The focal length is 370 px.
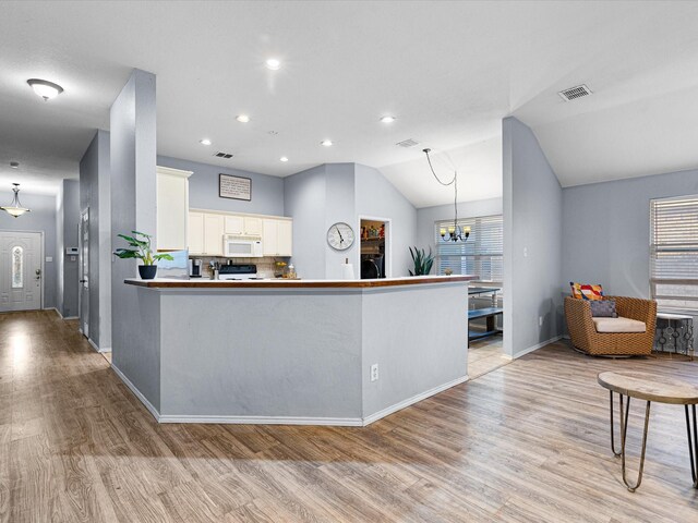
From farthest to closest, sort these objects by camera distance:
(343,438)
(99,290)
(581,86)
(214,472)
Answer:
(99,290), (581,86), (343,438), (214,472)

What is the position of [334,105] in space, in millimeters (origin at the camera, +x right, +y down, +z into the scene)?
(-160, -1698, 4047)

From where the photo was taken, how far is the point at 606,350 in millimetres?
4488

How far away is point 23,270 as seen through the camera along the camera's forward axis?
8742 mm

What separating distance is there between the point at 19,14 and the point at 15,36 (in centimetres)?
34

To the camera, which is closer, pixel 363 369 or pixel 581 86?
pixel 363 369

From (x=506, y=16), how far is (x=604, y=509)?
2.95m

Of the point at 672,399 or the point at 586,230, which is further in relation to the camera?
the point at 586,230

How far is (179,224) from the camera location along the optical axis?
4.64 m

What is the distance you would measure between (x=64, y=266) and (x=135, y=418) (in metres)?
6.75

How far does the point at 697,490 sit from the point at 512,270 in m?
2.75

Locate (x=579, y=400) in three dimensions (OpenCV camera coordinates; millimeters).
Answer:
(1931, 1164, 3121)

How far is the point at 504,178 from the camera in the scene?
15.1 ft

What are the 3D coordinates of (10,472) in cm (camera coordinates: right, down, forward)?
(-187, 117, 206)

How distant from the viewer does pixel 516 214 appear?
4.53m

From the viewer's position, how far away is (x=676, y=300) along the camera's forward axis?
4.76m

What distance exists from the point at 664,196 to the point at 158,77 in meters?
6.08

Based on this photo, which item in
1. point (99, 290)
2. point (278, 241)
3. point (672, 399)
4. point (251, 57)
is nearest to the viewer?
point (672, 399)

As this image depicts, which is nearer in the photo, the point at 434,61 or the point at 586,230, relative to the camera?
the point at 434,61

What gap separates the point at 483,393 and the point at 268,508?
218cm

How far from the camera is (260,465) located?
2.11 metres

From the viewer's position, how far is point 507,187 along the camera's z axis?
4.52 meters

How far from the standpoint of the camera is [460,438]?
2441mm
